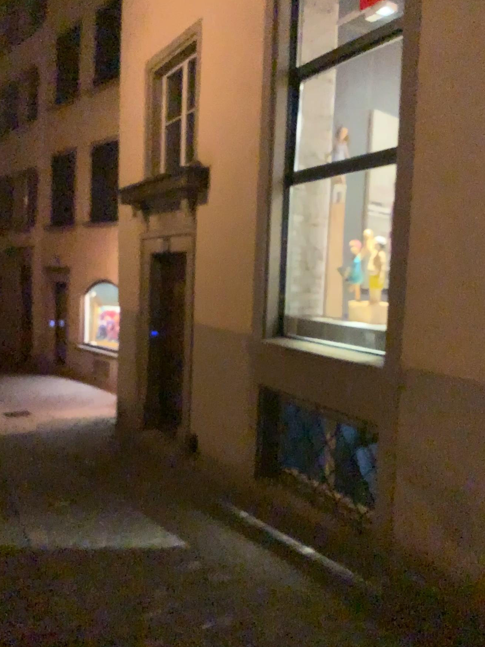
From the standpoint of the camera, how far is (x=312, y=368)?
4.48m

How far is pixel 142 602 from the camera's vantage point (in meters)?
3.33

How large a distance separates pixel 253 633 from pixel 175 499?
6.69ft

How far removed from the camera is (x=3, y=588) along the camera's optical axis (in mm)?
3477

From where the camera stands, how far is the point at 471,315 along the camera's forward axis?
322 cm

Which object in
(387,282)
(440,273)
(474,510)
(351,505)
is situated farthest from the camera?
(351,505)

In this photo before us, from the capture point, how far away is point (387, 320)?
3729 mm

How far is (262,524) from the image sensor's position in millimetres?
4466

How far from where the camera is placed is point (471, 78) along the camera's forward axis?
126 inches

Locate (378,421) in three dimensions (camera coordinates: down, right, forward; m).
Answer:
(0.62, 0.87, 3.86)

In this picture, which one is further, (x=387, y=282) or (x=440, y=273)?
(x=387, y=282)

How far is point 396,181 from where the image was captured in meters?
3.69

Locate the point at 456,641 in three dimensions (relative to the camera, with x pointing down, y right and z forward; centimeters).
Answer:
(153, 103, 293)

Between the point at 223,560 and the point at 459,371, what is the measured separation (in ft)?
6.19

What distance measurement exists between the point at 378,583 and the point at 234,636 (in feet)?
3.25

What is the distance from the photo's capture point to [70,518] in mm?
4540

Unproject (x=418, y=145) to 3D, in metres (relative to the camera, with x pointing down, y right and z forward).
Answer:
(-1.05, 1.04, 3.55)

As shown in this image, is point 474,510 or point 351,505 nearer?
point 474,510

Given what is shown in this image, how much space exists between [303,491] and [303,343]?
3.93 feet

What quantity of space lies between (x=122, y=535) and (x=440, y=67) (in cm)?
364

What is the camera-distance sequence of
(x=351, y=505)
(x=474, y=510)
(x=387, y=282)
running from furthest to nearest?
1. (x=351, y=505)
2. (x=387, y=282)
3. (x=474, y=510)

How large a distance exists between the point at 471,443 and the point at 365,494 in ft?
3.75
